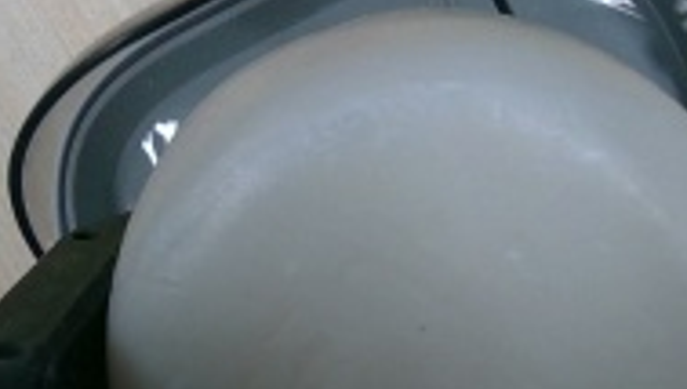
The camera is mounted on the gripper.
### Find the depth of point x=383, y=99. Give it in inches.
Point x=383, y=99 appears at a camera distance of 2.6 inches.

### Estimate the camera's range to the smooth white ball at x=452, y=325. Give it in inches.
Relative to the camera, the smooth white ball at x=452, y=325 sits at a depth of 2.7 inches.

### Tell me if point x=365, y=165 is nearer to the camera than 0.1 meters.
yes

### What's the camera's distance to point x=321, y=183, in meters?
Point x=321, y=183 lies at roughly 0.068 meters from the camera.

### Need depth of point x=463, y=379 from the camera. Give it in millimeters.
Along the camera's viewing axis, point x=463, y=379 is 70 millimeters out.

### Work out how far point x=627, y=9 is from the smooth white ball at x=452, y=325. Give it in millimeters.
distance from point x=627, y=9 to the smooth white ball at x=452, y=325 is roughly 131 millimeters

